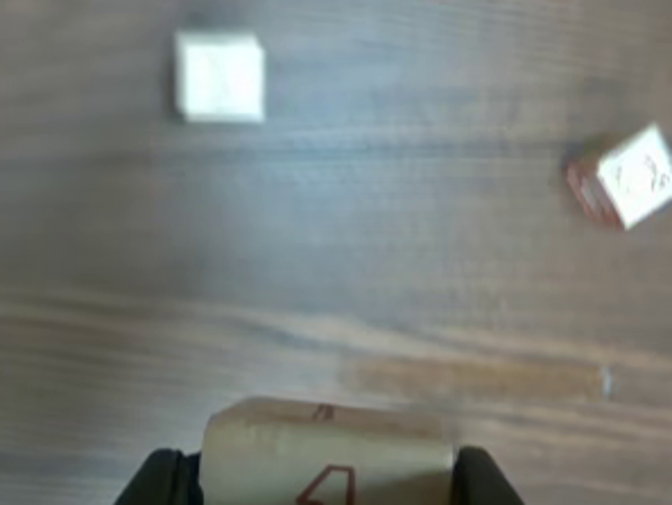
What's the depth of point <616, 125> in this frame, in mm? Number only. 340
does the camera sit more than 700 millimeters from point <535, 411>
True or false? False.
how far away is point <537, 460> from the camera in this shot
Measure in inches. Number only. 14.0
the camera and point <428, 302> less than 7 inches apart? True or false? False.
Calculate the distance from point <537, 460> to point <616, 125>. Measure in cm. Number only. 16.1
